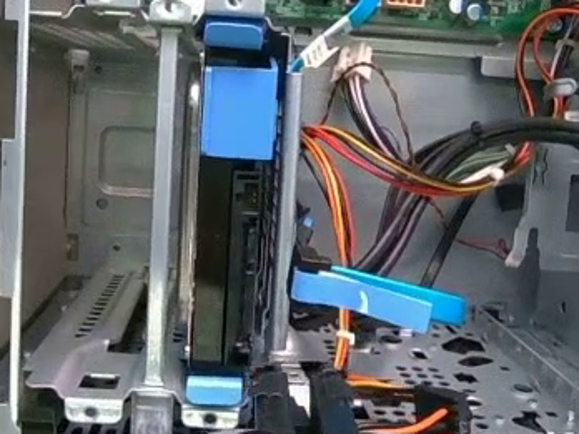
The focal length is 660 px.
nearer of the disk at (223, 255) and the spot at (348, 145) ... disk at (223, 255)
nearer of the spot at (578, 130) and the spot at (210, 72) ... spot at (210, 72)
nearer of the spot at (400, 37) and the spot at (361, 17) ... spot at (361, 17)
nearer of the spot at (130, 148) and the spot at (47, 345) ... spot at (47, 345)
